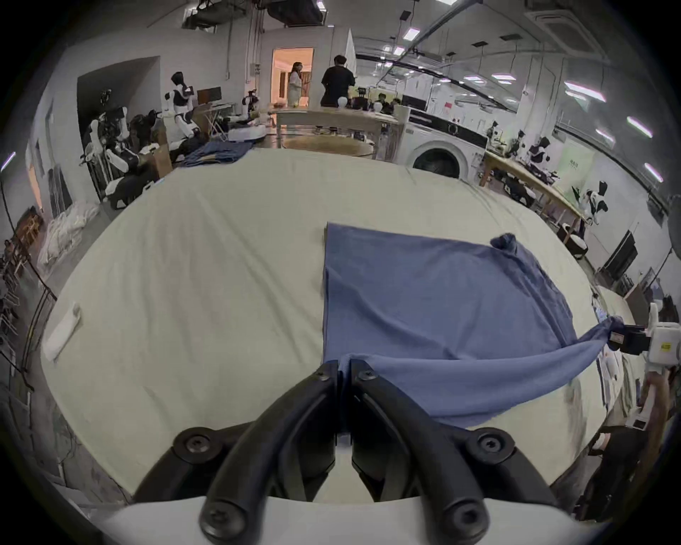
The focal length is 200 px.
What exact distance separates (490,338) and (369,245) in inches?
10.56

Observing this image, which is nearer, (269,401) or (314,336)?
(269,401)

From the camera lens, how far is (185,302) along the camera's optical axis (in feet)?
0.797

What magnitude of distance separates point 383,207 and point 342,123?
1.014 m

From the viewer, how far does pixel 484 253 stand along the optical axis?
39.0 cm

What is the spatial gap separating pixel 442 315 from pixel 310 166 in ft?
2.044

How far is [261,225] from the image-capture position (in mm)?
374

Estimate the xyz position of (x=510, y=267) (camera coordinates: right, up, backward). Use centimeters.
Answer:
(40.0, 1.5, -36.7)

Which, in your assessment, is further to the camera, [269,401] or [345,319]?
[345,319]

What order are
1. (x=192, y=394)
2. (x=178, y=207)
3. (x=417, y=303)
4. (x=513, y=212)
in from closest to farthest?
1. (x=192, y=394)
2. (x=417, y=303)
3. (x=178, y=207)
4. (x=513, y=212)

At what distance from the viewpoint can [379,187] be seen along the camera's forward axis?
22.50 inches

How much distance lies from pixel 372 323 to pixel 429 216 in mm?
371

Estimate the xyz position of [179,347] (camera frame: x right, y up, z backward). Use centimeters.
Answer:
(-21.4, -9.8, -20.0)

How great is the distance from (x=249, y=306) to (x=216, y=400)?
0.132m

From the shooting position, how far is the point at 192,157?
1.950ft

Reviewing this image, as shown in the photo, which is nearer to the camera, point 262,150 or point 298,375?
point 298,375

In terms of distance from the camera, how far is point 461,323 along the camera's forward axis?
27.6cm

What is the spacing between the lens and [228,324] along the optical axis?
9.28 inches

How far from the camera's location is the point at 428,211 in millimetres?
514

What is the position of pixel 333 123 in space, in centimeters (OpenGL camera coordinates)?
(-4.5, 97.7, -108.8)

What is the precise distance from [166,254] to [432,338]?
48.1 centimetres

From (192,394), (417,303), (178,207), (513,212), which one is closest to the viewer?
(192,394)

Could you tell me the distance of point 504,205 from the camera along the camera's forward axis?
70.1 centimetres
